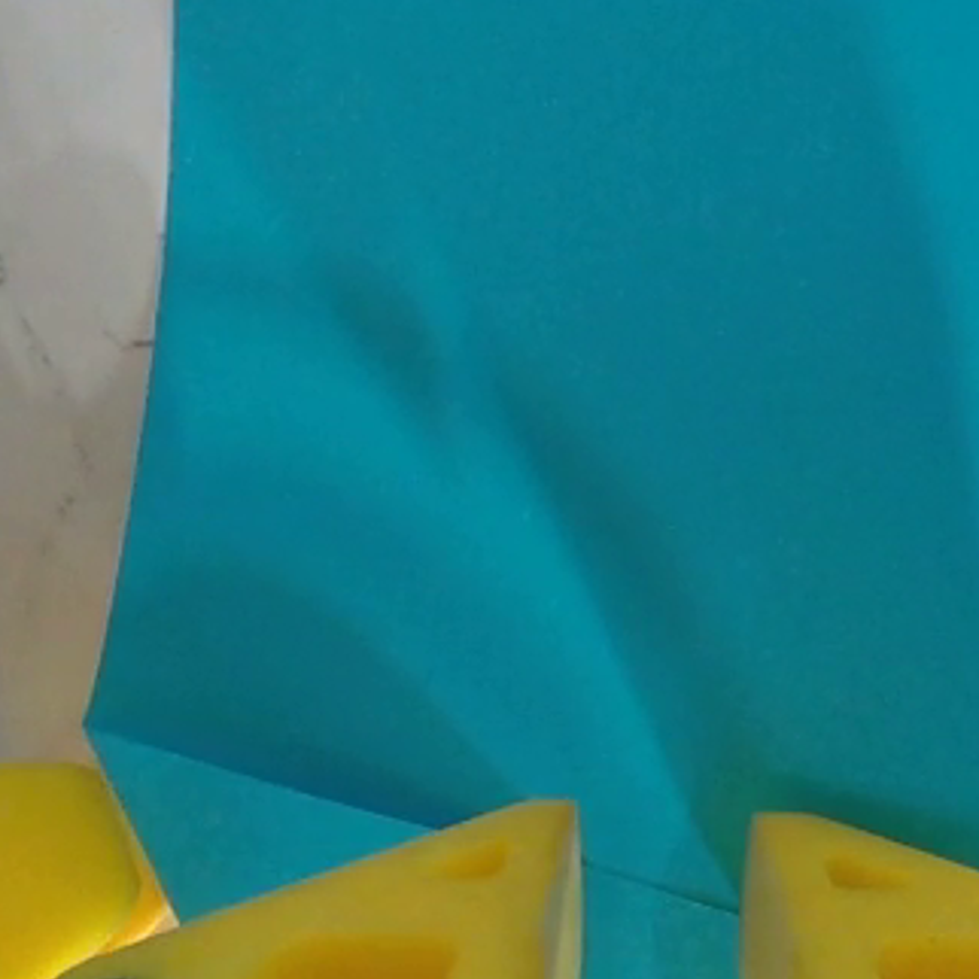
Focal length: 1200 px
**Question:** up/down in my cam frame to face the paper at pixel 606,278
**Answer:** up

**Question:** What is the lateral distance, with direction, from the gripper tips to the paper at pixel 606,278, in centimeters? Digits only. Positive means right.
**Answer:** -0.6

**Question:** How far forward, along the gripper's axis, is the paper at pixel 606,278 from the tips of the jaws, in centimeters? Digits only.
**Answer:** 2.7

